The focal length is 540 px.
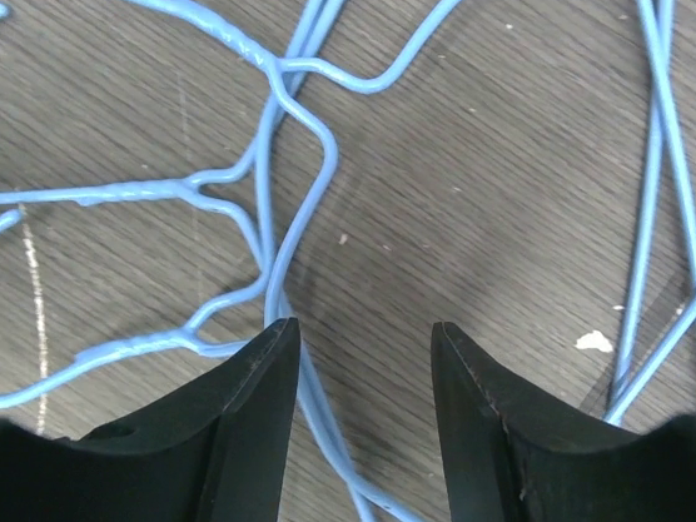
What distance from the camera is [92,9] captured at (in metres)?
0.163

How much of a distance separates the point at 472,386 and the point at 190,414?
4.7 cm

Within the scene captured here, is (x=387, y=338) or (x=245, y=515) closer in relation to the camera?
(x=245, y=515)

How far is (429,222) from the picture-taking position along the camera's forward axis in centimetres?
16.1

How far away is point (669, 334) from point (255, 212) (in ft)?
0.427

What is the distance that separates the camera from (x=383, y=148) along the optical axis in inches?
6.31

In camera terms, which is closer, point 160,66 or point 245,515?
point 245,515

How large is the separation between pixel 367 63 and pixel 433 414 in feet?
0.354

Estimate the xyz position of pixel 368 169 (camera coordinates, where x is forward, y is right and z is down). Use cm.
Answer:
(16.1, 0.6, -2.7)

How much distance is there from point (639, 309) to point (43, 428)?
191mm

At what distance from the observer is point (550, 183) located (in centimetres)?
15.8

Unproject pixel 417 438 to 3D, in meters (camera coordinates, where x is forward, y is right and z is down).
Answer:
(0.168, 0.022, 0.056)

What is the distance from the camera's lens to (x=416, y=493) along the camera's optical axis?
0.169m

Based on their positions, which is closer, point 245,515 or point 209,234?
point 245,515

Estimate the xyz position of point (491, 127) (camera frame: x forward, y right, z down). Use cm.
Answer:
(15.7, 4.2, -3.9)

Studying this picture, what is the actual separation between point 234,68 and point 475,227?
0.085 metres

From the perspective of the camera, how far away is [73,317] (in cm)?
17.3

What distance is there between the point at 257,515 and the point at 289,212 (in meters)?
0.091

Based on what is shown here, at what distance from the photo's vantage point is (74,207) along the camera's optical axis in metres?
0.169

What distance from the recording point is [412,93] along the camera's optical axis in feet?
0.519

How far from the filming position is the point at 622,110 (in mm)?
154
